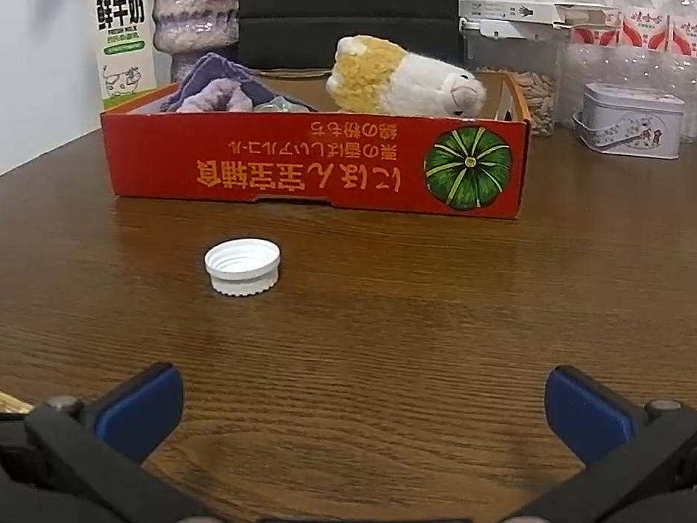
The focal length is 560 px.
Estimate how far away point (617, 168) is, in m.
0.496
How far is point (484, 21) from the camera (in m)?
0.541
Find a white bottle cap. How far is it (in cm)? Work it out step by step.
Pixel: (242, 266)
Endpoints: (206, 267), (278, 267)
Apparent size = 278 - 206 = 72 px
Physical size ≈ 4.0 cm
Distance from the camera = focal length * physical size / apparent size = 560 * 4.0 / 72 = 31.1 cm
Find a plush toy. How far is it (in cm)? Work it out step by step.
Pixel: (374, 76)
Endpoints: (334, 66), (482, 106)
Apparent size = sqrt((482 - 334)^2 + (106 - 66)^2) = 153 px
Physical size ≈ 11.4 cm
Distance from the camera = focal length * physical size / apparent size = 560 * 11.4 / 153 = 41.7 cm
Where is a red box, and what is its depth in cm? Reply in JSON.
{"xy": [362, 161], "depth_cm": 38.2}
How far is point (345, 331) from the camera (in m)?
0.265
